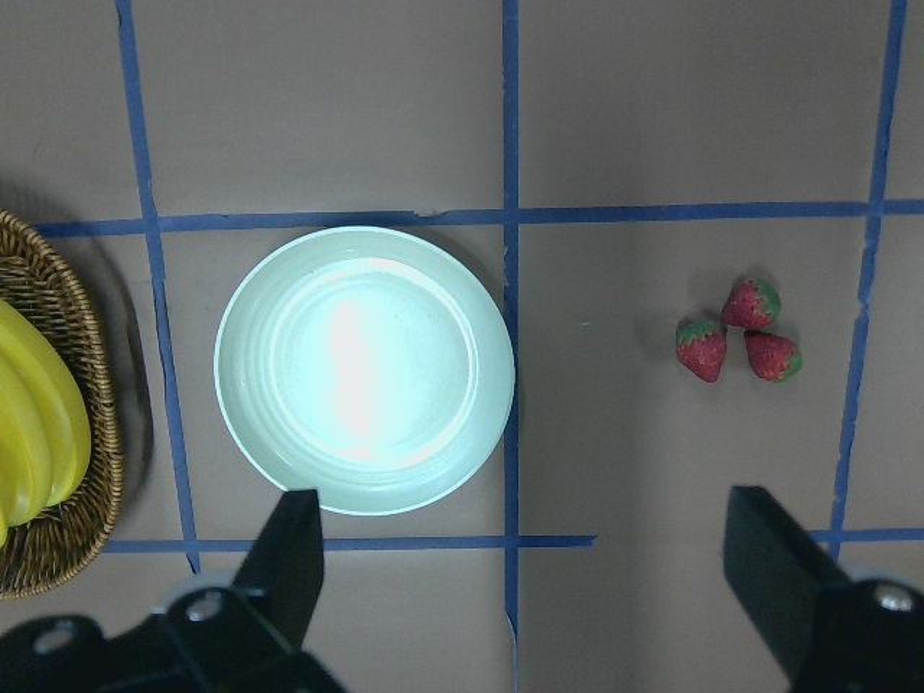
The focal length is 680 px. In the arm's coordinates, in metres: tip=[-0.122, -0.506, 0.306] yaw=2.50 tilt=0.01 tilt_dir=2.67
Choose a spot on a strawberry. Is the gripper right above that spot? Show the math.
Strawberry: at (700, 340)
Where the gripper would land: (496, 314)
Offset right in the image ≈ 0.133 m
Offset up in the image ≈ -0.019 m
Image right, in the arm's axes = (cos(yaw), sin(yaw)) = (cos(2.50), sin(2.50)) = (-0.801, 0.598)
Image up, in the arm's axes = (-sin(yaw), cos(yaw)) = (-0.598, -0.801)
Move = offset right × image right + offset up × image up = 0.133 × (-0.801, 0.598) + (-0.019) × (-0.598, -0.801) = (-0.095, 0.095) m
New position = tip + move = (-0.122, -0.506) + (-0.095, 0.095) = (-0.217, -0.411) m
Distance to move = √((-0.095)² + 0.095²) = 0.134 m
Lined up (within 0.02 m)? 0.134 ≥ 0.02, so no
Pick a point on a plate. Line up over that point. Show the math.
Plate: at (364, 354)
Where the gripper would land: (496, 314)
Offset right in the image ≈ -0.090 m
Offset up in the image ≈ -0.028 m
Image right, in the arm's axes = (cos(yaw), sin(yaw)) = (cos(2.50), sin(2.50)) = (-0.801, 0.598)
Image up, in the arm's axes = (-sin(yaw), cos(yaw)) = (-0.598, -0.801)
Move = offset right × image right + offset up × image up = -0.090 × (-0.801, 0.598) + (-0.028) × (-0.598, -0.801) = (0.089, -0.031) m
New position = tip + move = (-0.122, -0.506) + (0.089, -0.031) = (-0.033, -0.537) m
Distance to move = √(0.089² + (-0.031)²) = 0.094 m
Lined up already (within 0.02 m)? 0.094 ≥ 0.02, so no
